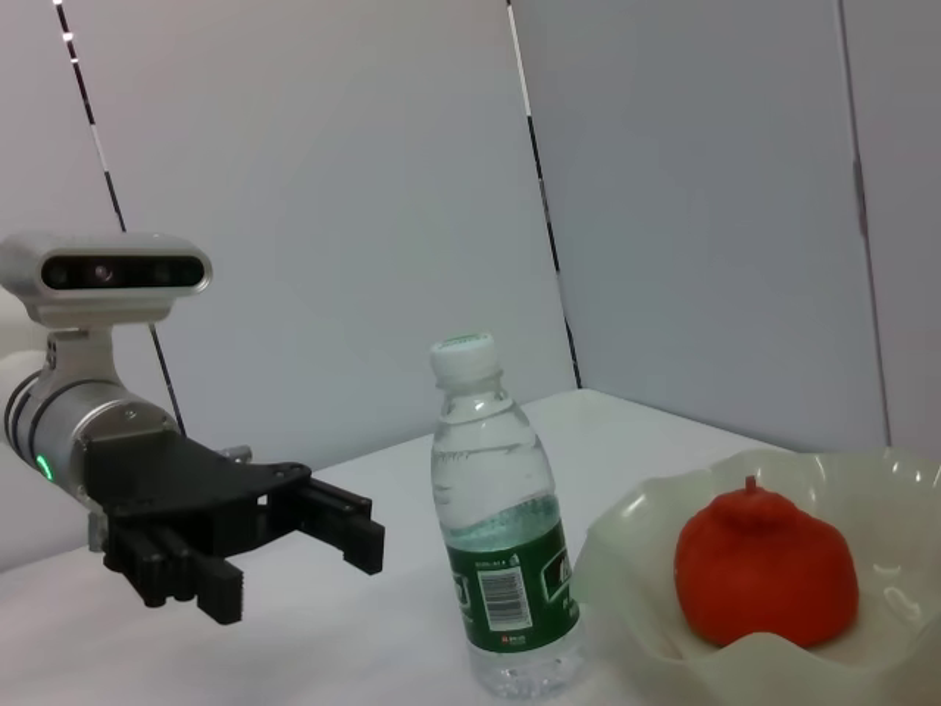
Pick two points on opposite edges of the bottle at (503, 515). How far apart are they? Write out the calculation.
Physical size ≈ 5.7 cm
Endpoints: (441, 530), (557, 503)
Apparent size = √((557 − 441)² + (530 − 503)²) = 119 px
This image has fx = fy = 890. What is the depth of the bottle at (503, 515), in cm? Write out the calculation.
Depth = focal length × physical size / apparent size = 890 × 5.7 / 119 = 42.6 cm
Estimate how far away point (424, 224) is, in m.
0.877
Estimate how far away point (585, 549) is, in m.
0.452
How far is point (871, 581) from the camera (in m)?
0.468
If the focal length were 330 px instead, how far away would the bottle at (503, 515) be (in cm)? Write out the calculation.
Depth = focal length × physical size / apparent size = 330 × 5.7 / 119 = 15.8 cm
